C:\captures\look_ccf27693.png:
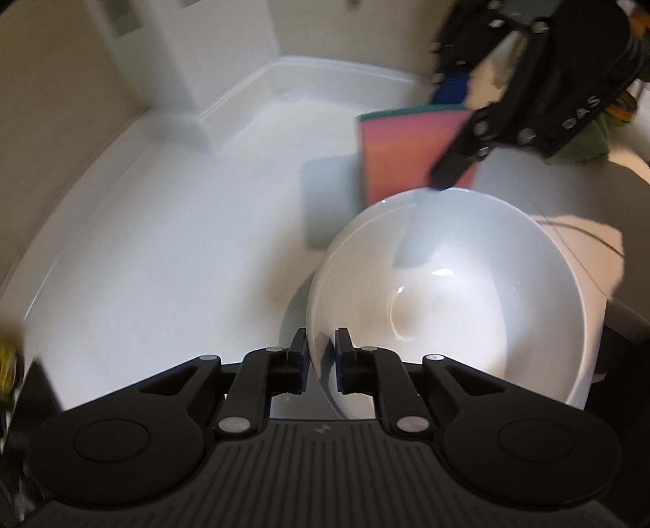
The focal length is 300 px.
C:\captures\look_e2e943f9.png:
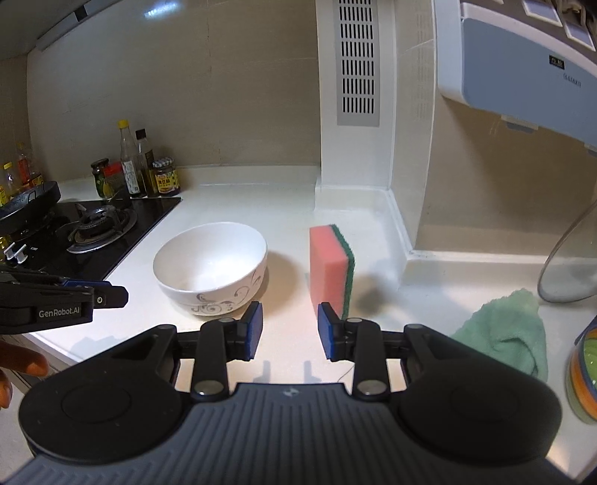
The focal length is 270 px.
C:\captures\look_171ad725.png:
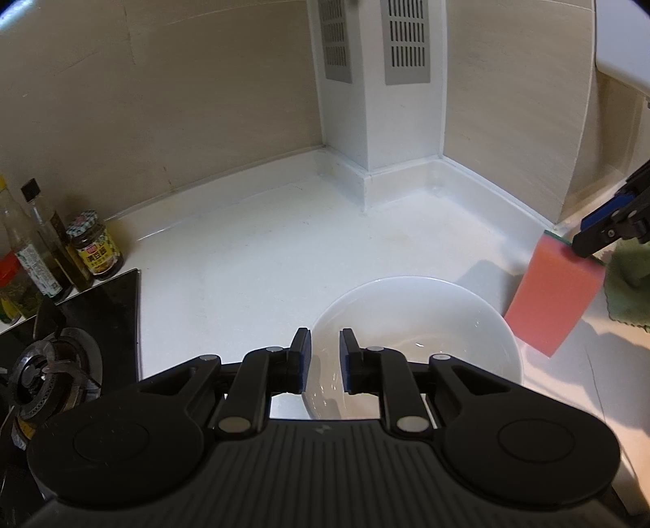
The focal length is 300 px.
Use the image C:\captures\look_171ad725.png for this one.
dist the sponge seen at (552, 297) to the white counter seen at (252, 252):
35.3 cm.
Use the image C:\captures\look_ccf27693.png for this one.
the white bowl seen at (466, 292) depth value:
19.2 cm.
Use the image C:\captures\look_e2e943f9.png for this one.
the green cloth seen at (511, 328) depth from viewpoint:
22.8 cm.
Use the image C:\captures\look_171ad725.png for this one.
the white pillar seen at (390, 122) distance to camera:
38.3 cm.
